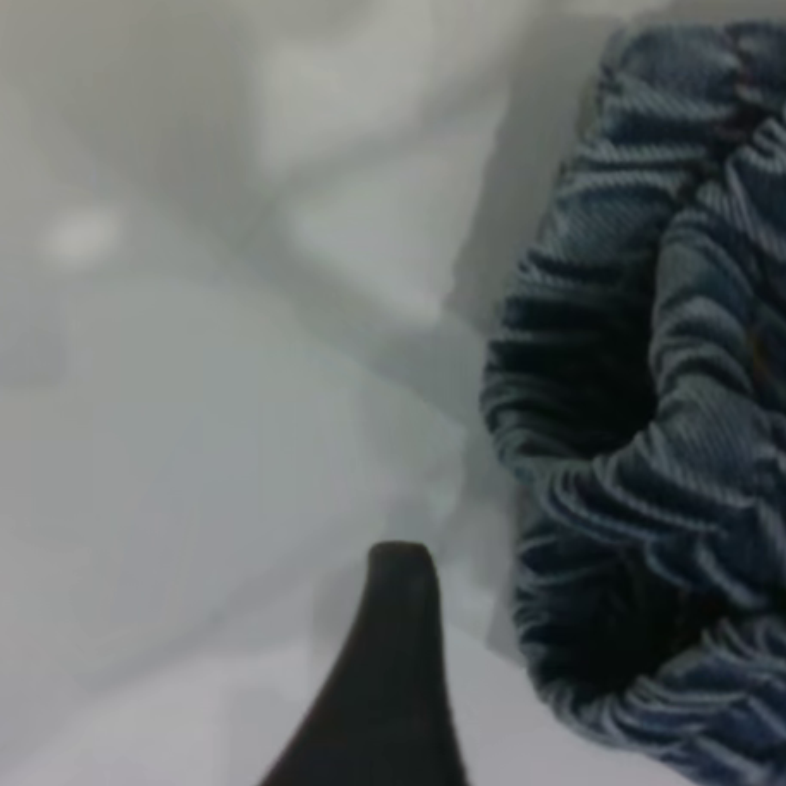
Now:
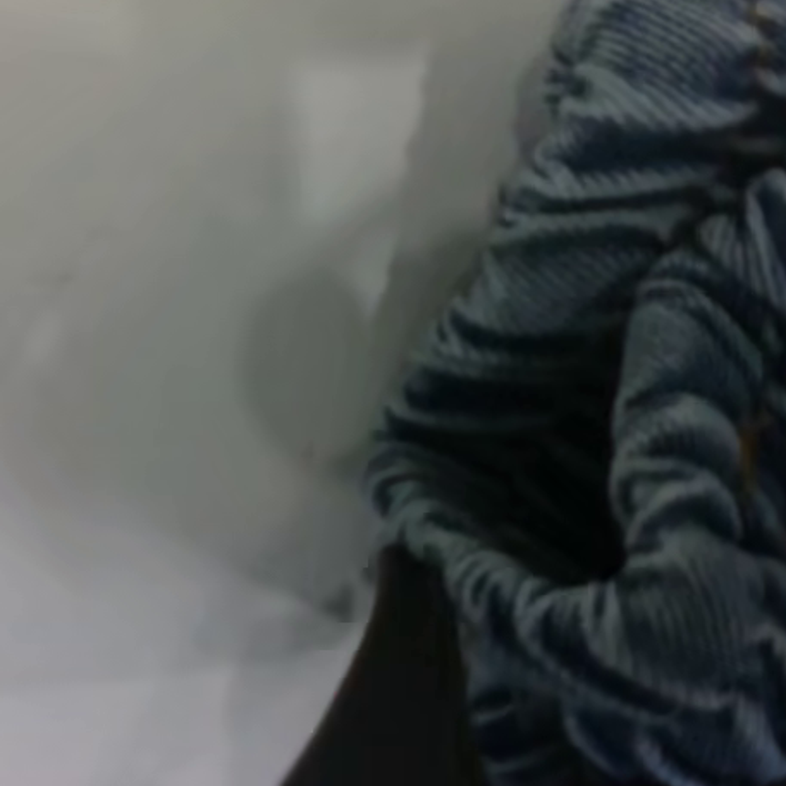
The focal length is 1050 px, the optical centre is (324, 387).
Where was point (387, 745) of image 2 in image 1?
on the gripper
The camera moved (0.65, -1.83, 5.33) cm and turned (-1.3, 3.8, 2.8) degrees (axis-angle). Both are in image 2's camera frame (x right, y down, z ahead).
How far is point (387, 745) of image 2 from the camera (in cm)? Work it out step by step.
Match in image 1: it moves with the camera, so can't triangulate
Estimated depth ≈ 8.5 cm
